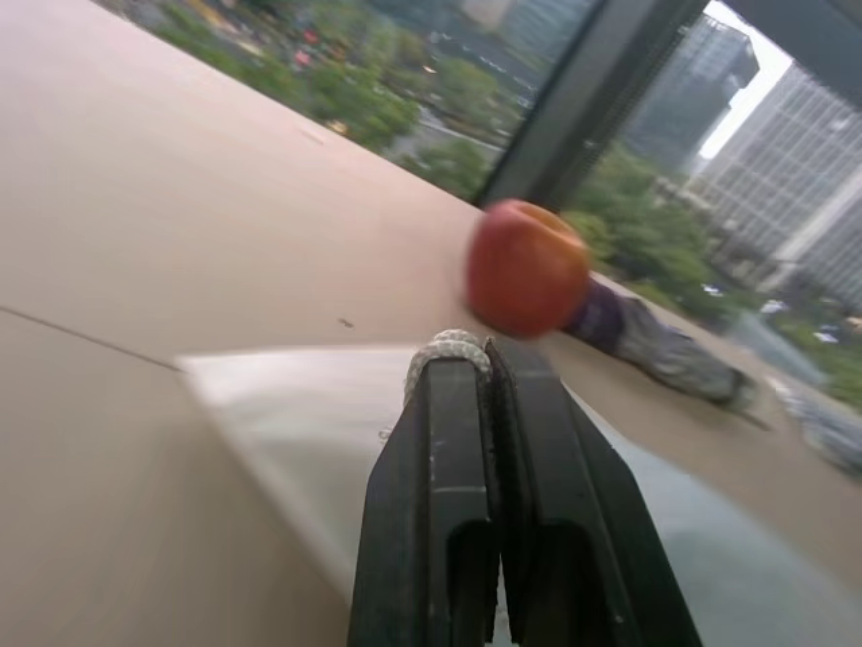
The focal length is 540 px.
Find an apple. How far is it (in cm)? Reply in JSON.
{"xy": [528, 259], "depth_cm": 32.0}
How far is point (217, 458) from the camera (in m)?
0.152
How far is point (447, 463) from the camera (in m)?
0.064
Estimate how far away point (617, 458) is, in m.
0.069
